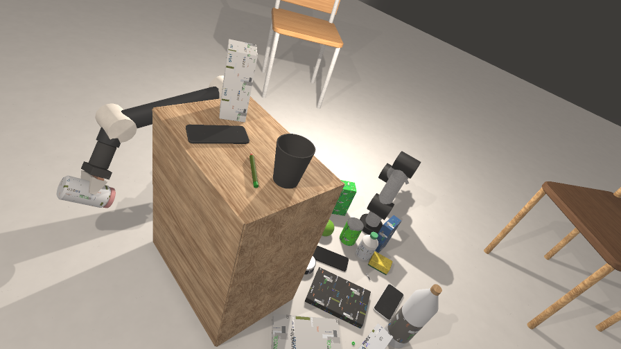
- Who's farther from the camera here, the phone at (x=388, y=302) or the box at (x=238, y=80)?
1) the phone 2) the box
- 1
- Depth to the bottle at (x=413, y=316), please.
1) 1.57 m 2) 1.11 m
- 2
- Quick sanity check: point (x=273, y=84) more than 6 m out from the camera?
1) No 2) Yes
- 1
